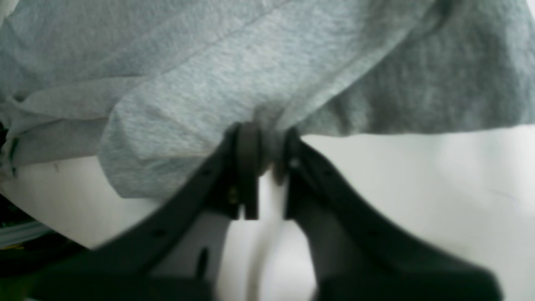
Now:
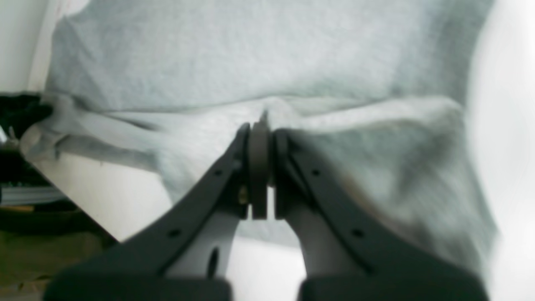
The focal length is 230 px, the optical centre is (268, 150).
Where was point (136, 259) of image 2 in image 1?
on the gripper
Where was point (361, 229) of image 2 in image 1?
on the gripper
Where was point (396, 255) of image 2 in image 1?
on the gripper
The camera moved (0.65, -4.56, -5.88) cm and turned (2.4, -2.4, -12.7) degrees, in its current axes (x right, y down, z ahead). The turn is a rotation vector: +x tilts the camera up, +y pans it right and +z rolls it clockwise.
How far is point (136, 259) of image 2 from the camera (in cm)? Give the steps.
In image 1: it moves with the camera, so can't triangulate
Estimated depth ≈ 5.0 cm
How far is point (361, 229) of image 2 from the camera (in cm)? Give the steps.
In image 1: it moves with the camera, so can't triangulate
Estimated depth ≈ 5.9 cm
